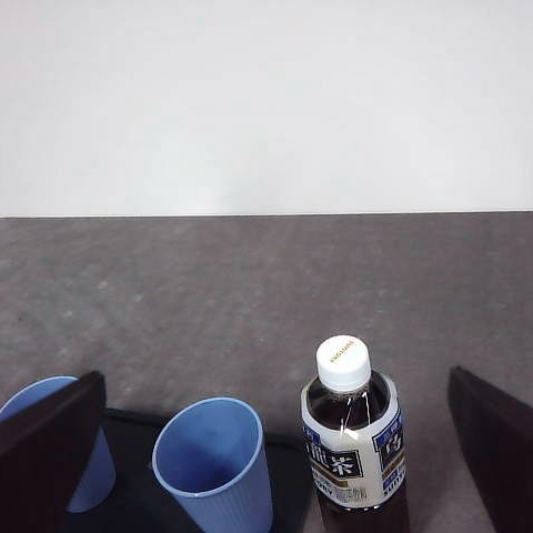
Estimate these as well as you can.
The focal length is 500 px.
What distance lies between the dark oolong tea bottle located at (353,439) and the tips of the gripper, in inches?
7.2 inches
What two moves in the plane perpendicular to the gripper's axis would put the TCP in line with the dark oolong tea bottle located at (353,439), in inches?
1.7 inches right; 4.9 inches down
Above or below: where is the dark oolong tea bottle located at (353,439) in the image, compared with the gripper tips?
below
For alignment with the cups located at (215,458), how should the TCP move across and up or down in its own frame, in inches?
2.0 inches left; 9.2 inches down
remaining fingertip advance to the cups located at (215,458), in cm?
23.2 centimeters
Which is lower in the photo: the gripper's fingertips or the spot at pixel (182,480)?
the spot at pixel (182,480)
